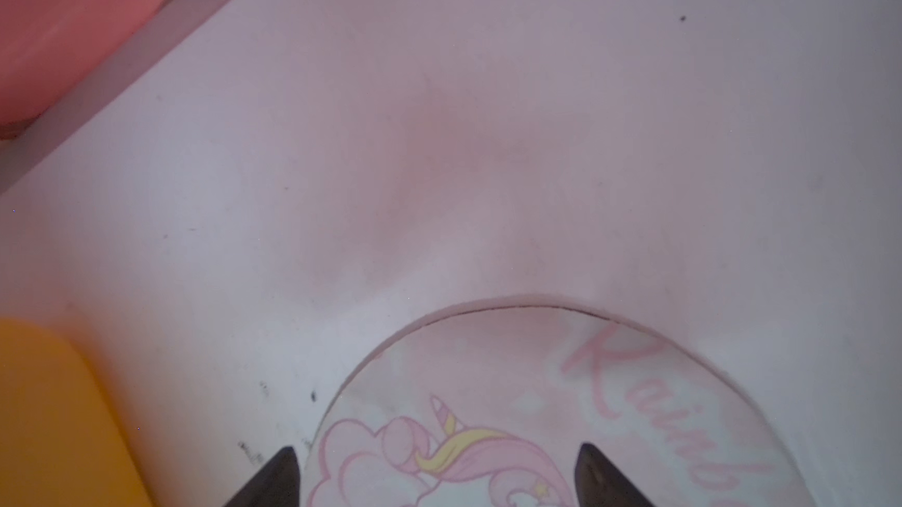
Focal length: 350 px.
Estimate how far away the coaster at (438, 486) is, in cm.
11.9
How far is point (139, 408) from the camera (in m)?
0.156
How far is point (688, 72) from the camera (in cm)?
10.6
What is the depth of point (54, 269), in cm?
16.1
